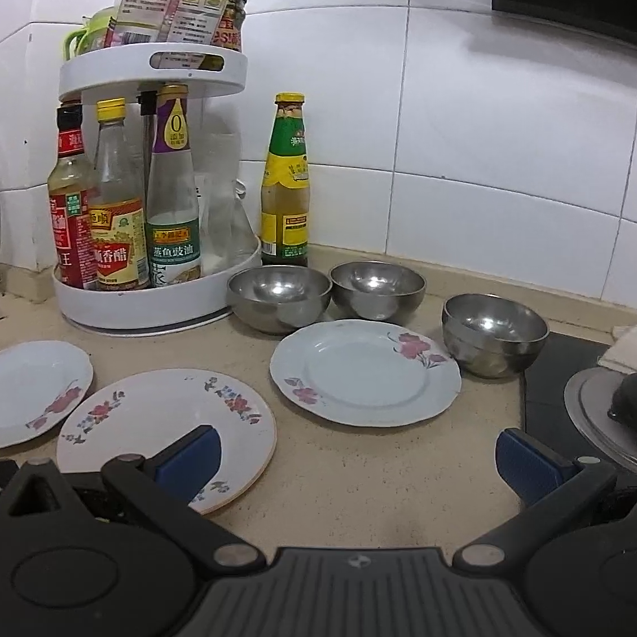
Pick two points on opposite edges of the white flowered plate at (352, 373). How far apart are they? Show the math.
Actual size ~ 17.4 cm
Edge pixels: (270, 366), (460, 381)
Apparent size = sqrt((460 - 270)**2 + (381 - 366)**2) = 191 px
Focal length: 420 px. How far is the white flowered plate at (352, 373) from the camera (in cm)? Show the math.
Depth = focal length * actual size / apparent size = 420 * 17.4 / 191 = 38.3 cm
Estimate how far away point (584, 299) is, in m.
0.533
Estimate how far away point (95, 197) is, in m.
0.350
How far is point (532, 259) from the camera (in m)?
0.543
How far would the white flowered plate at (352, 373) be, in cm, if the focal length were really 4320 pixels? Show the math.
Depth = focal length * actual size / apparent size = 4320 * 17.4 / 191 = 393.5 cm
